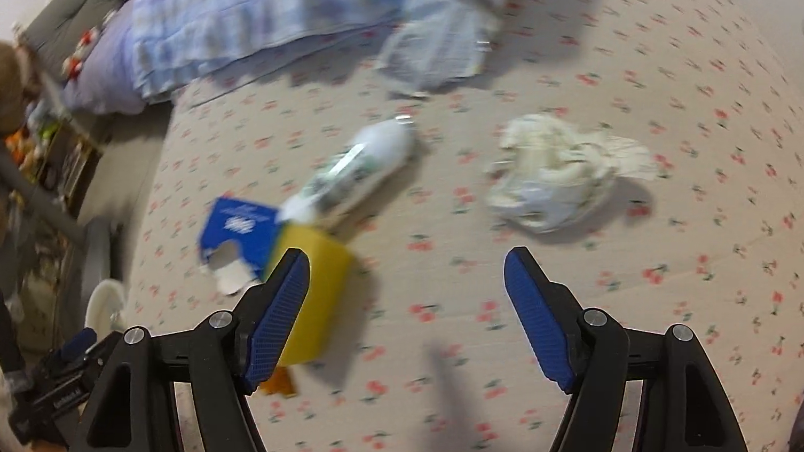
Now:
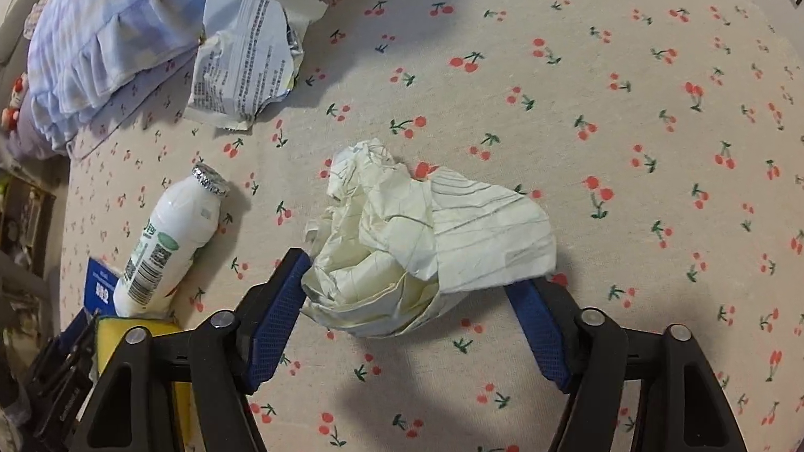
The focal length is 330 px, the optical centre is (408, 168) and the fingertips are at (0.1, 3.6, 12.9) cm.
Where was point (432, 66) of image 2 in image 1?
[566, 77]
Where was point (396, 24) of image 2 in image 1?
[538, 45]
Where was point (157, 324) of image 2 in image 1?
[325, 238]
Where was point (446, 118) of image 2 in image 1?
[578, 110]
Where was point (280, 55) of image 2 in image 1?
[470, 49]
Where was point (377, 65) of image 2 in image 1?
[528, 70]
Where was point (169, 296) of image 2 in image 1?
[344, 215]
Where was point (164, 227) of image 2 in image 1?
[371, 151]
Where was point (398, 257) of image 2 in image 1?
[589, 166]
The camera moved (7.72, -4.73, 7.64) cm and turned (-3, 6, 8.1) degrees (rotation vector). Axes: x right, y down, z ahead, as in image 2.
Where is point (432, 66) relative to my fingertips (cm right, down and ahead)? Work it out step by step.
Match in image 1: (566, 77)
Lens distortion: too large to triangulate
Depth by eye: about 16.8 cm
Right of the camera: about 1.3 cm
Down from the camera: about -5.4 cm
Offset = (right, down, depth) - fingertips = (1.3, -5.4, 16.8) - (0.1, 3.6, 12.9) = (1.2, -9.0, 3.9) cm
Between the fingers? no
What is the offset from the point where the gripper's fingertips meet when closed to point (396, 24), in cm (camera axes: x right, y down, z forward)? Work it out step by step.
Match in image 1: (538, 45)
Lens distortion: too large to triangulate
Depth by eye: about 18.5 cm
Right of the camera: about -0.7 cm
Down from the camera: about -8.6 cm
Offset = (right, down, depth) - fingertips = (-0.7, -8.6, 18.5) - (0.1, 3.6, 12.9) = (-0.8, -12.2, 5.6) cm
Between the fingers? no
